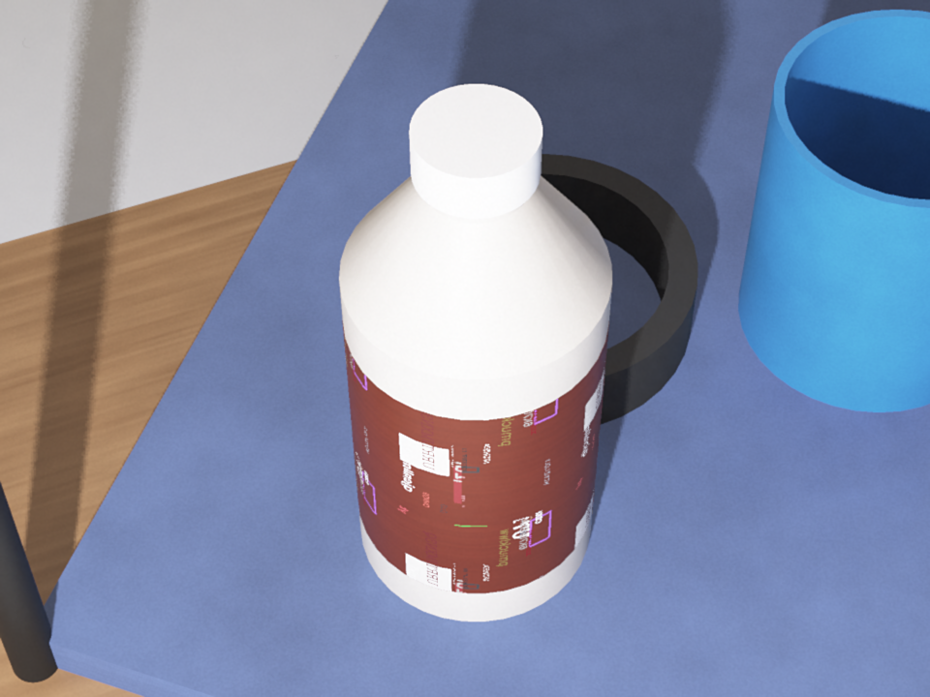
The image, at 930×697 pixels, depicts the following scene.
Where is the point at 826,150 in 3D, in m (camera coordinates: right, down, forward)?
(0.113, -0.062, 0.590)

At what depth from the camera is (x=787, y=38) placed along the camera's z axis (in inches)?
26.71

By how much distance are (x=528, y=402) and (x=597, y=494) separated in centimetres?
11.0

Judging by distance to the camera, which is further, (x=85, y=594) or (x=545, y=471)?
(x=85, y=594)

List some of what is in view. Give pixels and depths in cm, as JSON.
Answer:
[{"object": "bottle", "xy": [476, 365], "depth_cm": 44.1}]

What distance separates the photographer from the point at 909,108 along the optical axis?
1.894 feet

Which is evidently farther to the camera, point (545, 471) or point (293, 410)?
point (293, 410)

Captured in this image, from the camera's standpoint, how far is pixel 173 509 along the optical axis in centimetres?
55.3

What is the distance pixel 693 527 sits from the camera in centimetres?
54.9

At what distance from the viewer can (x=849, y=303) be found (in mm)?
539

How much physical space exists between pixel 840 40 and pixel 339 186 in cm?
17.6

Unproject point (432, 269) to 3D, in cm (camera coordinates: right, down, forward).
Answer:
(-0.7, -1.8, 43.6)

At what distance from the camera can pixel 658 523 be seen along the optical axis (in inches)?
21.63

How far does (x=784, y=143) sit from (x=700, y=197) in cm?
10.8

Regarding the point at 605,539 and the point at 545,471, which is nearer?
the point at 545,471

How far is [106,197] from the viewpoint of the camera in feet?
2.136

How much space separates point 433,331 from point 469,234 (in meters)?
0.025

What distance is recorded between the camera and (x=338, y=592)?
53.5 centimetres
